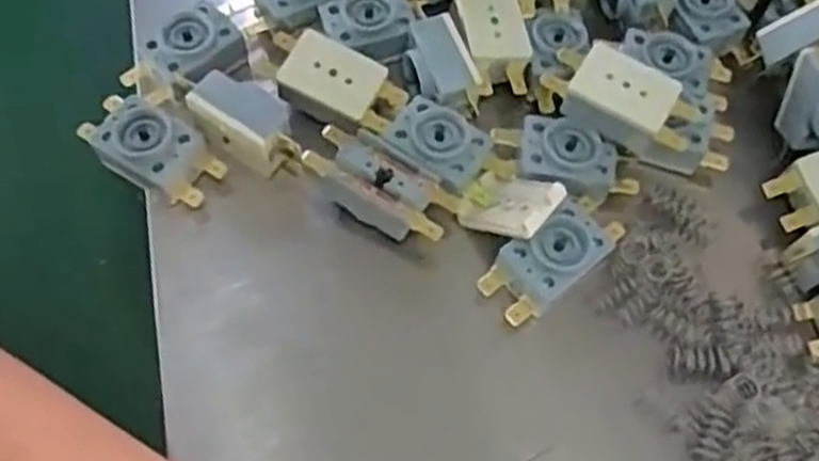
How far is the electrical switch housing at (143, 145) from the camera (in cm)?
32.2
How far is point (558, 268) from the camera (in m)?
0.298
